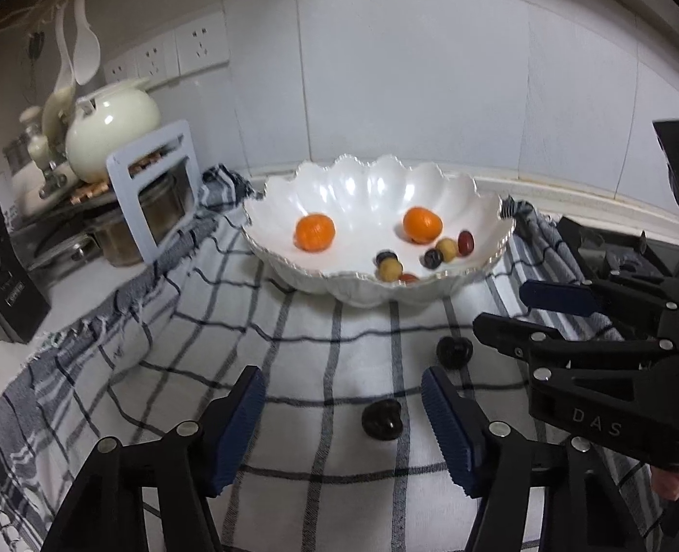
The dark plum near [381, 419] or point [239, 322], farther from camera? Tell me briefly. The more distant is point [239, 322].
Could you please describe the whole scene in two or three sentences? A white dish with a wavy rim holds two orange fruits and several smaller round items, and it rests on a checked cloth in front of a pale wall. Two dark, rounded objects lie on the cloth nearer the camera, with black gripper fingers around them. On the left there are a pale green pot, some white utensils and wall sockets.
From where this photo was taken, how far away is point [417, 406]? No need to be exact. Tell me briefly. 19 cm or so.
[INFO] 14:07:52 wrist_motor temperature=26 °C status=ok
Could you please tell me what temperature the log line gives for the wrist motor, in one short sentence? The log gives the wrist motor temperature as 26 °C.
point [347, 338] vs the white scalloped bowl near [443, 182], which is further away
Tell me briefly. That would be the white scalloped bowl near [443, 182].
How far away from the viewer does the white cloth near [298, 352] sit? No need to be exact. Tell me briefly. Somewhere near 24 cm.
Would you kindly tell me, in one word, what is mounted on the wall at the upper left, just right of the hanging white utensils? Sockets
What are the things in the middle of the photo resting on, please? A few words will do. A checked cloth
